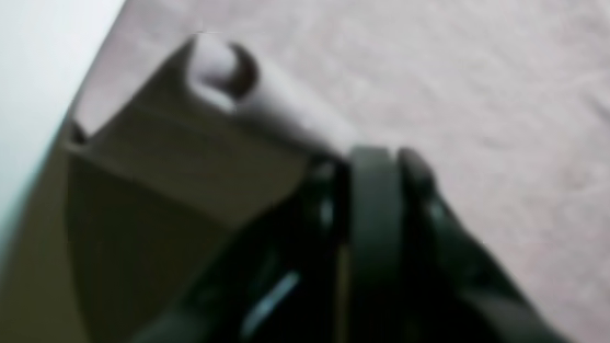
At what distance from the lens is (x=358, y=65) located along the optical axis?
256 millimetres

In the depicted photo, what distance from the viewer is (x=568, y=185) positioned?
0.312 meters

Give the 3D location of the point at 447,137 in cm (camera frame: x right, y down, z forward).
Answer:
(6.6, -1.5, 27.3)

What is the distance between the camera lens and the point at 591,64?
1.112 feet

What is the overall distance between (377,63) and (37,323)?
0.165m

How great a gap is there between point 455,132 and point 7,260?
190mm

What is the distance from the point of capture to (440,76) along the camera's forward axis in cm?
27.9

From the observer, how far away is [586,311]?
0.302 m

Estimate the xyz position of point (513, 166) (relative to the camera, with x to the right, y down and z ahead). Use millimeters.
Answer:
(105, -3, 293)

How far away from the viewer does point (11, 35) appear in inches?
7.60

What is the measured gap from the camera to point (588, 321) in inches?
11.88

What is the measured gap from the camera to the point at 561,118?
31.9 cm

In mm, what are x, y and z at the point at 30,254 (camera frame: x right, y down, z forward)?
(-80, 25, 181)

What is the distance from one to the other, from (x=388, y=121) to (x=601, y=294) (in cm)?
16.4

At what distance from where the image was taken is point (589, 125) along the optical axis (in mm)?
329
